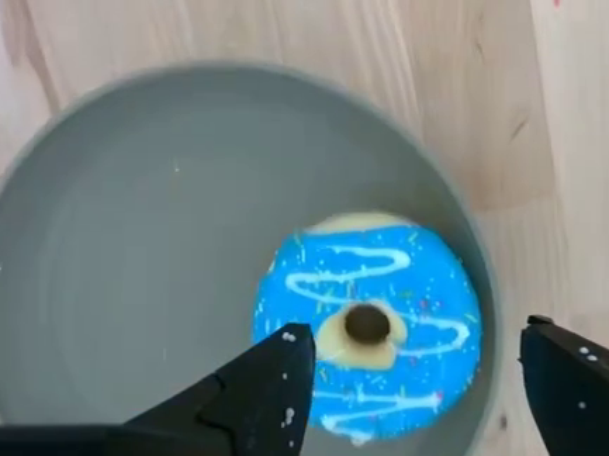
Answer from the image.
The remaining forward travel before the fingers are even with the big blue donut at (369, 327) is 5 centimeters.
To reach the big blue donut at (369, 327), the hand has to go left.
